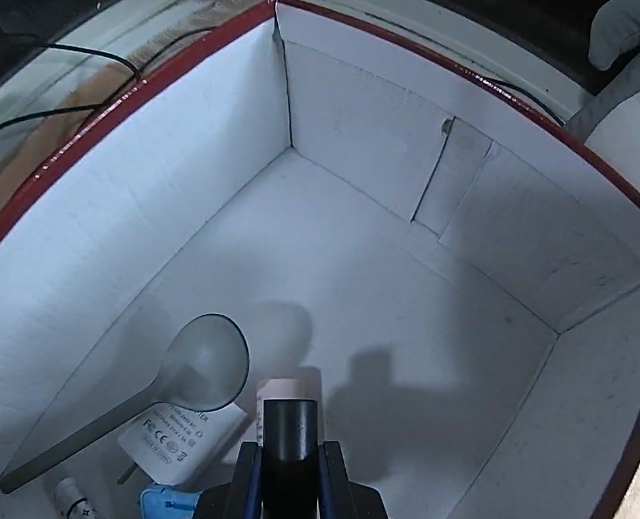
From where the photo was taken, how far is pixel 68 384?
16.6 cm

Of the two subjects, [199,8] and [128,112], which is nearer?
[128,112]

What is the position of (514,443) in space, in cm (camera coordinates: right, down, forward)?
(8.6, 7.4, 14.6)

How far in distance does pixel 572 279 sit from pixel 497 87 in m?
0.088

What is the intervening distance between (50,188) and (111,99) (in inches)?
7.79

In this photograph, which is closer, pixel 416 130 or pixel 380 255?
pixel 416 130

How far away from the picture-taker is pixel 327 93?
177 mm

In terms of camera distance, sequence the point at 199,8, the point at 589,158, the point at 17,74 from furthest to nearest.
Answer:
the point at 199,8
the point at 17,74
the point at 589,158

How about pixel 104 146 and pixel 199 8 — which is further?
pixel 199 8

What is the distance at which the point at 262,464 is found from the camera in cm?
10.2

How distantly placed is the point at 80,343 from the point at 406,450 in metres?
0.159

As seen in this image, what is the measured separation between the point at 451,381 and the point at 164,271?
0.491 feet

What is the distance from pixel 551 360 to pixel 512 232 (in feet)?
0.222

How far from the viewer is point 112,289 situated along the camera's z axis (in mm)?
166

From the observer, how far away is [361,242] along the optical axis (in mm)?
204

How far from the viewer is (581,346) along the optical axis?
0.485ft

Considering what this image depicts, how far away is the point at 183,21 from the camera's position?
0.316m

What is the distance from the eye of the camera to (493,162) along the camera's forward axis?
5.67 inches

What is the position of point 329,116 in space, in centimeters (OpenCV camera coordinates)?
(0.6, -7.1, 18.9)

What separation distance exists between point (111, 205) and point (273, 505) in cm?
12.0

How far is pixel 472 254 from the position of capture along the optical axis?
195 millimetres

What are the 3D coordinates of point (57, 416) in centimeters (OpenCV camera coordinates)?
(-13.1, 7.2, 15.8)

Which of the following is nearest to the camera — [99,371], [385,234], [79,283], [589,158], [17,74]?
[589,158]
